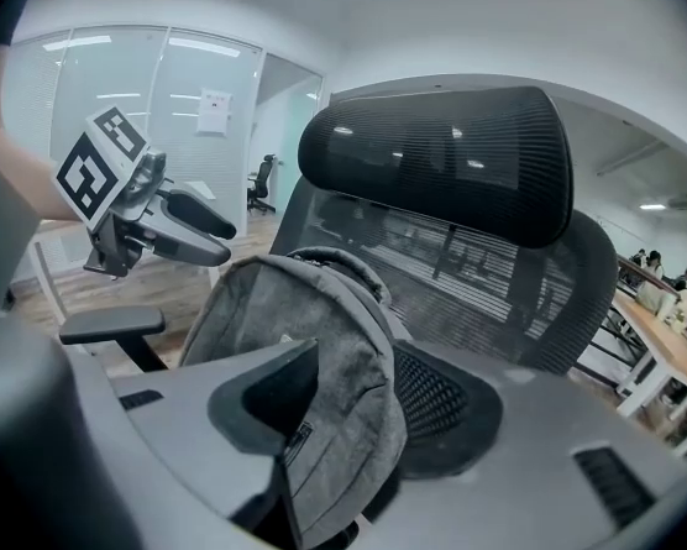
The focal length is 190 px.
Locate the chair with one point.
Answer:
(549, 288)

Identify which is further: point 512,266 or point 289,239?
point 289,239

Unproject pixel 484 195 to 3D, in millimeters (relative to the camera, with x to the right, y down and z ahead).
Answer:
(129, -69, 134)

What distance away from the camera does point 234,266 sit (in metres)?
0.24

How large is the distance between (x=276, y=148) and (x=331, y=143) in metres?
3.61

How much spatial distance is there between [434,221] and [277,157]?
3.70 m

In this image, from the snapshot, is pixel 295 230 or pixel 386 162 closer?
pixel 386 162

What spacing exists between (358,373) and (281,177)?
3.63 metres

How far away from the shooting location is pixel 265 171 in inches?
121.39

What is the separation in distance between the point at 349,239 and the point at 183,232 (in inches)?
8.50

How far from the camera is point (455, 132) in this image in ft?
0.45

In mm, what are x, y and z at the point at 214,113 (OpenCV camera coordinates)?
(-1410, -1657, 1322)

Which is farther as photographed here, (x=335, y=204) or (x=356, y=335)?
(x=335, y=204)

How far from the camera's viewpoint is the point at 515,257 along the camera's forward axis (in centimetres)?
14.6

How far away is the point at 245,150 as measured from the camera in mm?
1779

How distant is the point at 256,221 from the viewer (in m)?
2.93

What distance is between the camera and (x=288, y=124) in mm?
2469

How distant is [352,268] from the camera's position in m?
0.21
